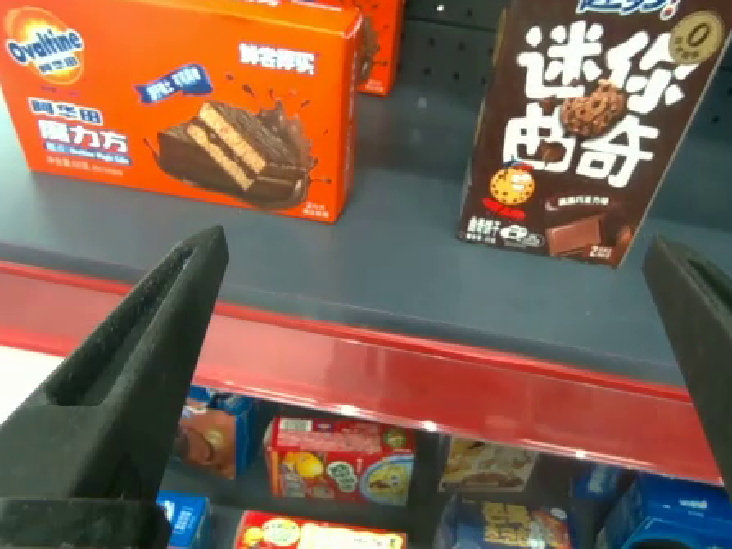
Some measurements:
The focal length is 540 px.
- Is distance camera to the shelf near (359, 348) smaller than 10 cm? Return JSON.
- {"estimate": false}
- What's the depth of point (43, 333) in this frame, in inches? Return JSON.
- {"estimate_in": 9.9}
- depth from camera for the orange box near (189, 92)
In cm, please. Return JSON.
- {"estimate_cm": 25.4}
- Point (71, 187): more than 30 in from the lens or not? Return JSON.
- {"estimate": false}
